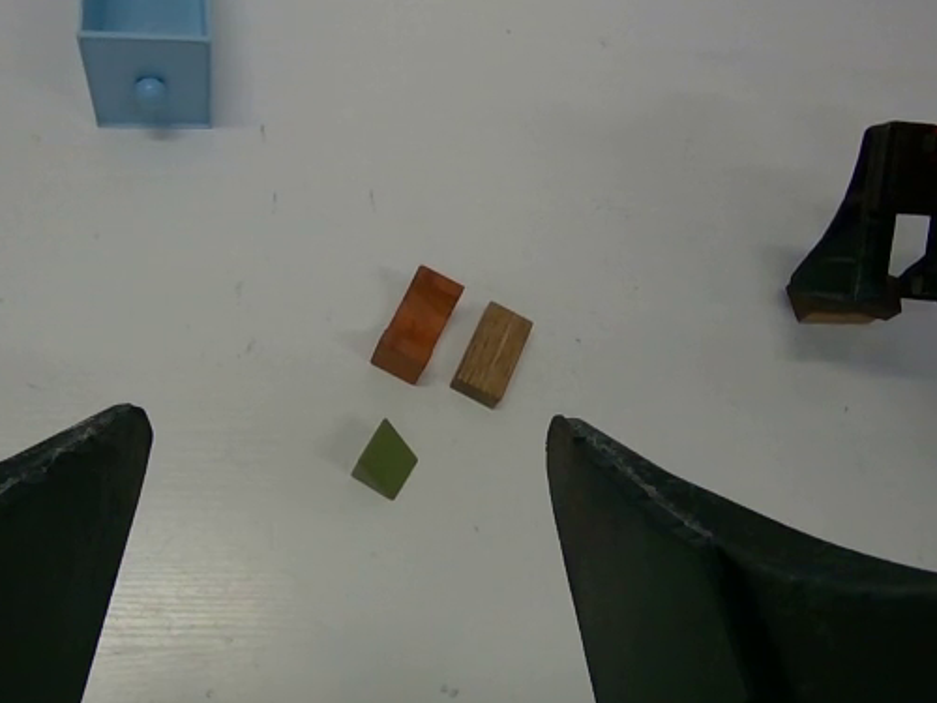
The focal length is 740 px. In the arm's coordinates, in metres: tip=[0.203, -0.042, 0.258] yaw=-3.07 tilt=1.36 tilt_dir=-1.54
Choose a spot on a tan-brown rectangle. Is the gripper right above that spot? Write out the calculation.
Tan-brown rectangle: at (499, 338)
Where the gripper would land: (263, 602)
Error right in the picture ≈ 0.127 m
Error up in the picture ≈ 0.153 m
Picture right, in the arm's axes = (cos(yaw), sin(yaw)) = (cos(-3.07), sin(-3.07)) = (-0.997, -0.072)
Picture up, in the arm's axes = (-sin(yaw), cos(yaw)) = (0.072, -0.997)
Move = error right × picture right + error up × picture up = 0.127 × (-0.997, -0.072) + 0.153 × (0.072, -0.997) = (-0.116, -0.162) m
Goal = tip + move = (0.203, -0.042) + (-0.116, -0.162) = (0.087, -0.204) m
Length of the move = √((-0.116)² + (-0.162)²) = 0.199 m
Lined up (within 0.02 m)? 0.199 ≥ 0.02, so no
